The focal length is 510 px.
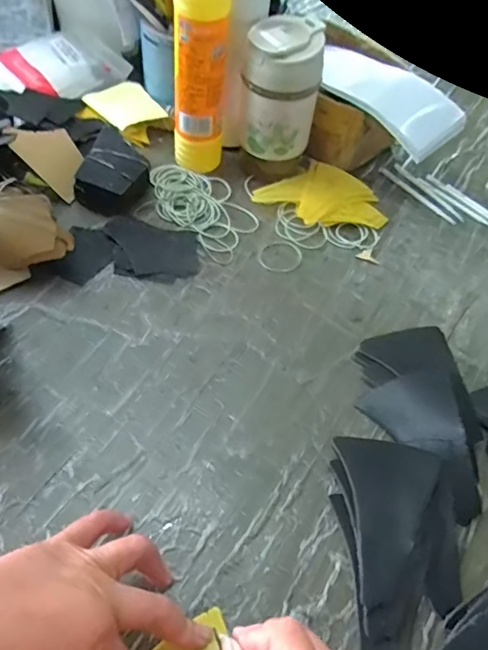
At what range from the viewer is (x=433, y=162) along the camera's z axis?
2.122 ft

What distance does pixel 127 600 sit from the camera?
0.298 m

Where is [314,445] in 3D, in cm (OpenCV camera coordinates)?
(5.8, 9.9, 42.3)

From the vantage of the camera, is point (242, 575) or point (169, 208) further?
point (169, 208)

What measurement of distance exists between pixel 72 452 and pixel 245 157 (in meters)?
0.388

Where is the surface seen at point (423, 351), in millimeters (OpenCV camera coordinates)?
(165, 24, 472)

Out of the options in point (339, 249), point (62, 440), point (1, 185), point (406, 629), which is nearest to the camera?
point (406, 629)

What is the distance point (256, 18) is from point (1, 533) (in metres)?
0.514

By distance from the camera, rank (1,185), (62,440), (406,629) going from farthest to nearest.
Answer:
(1,185) → (62,440) → (406,629)

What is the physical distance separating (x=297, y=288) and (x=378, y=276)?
0.291ft

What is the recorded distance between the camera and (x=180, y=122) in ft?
1.804

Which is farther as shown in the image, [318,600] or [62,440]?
[62,440]

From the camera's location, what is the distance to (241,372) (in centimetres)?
45.8

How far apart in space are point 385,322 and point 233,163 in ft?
0.870

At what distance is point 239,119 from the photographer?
588mm

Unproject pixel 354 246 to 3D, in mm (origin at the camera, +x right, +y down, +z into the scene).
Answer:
(119, -85, 556)

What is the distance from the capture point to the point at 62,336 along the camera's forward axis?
1.505 ft

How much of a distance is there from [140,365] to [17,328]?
0.118 meters

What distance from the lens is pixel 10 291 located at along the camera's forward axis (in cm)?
48.1

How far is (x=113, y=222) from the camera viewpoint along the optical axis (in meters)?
0.538

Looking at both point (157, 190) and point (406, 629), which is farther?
point (157, 190)

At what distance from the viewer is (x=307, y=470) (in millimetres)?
410

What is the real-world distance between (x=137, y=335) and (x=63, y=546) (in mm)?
202
